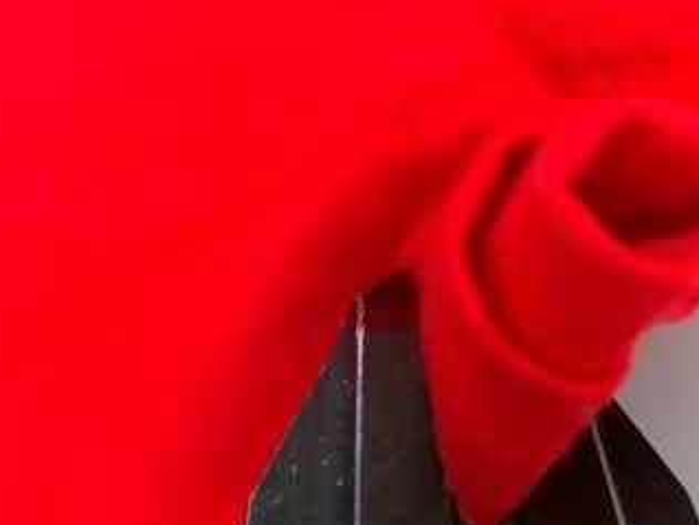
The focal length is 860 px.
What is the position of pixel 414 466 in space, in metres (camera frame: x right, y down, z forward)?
(0.005, 0.014, 0.062)

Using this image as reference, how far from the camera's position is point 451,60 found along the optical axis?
0.089 meters

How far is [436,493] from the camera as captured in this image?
0.061 meters

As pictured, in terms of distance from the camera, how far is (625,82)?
8.2 cm

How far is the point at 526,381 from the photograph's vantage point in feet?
0.214

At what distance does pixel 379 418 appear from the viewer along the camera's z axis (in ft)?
0.214

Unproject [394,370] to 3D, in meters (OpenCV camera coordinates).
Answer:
(0.004, 0.008, 0.068)

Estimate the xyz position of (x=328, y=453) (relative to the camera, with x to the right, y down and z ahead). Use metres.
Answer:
(-0.001, 0.014, 0.064)

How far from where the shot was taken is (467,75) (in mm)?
87

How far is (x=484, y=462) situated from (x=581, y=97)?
1.51 inches

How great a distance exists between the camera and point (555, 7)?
0.085 metres

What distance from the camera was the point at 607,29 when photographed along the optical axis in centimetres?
8.3

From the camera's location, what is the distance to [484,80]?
86mm
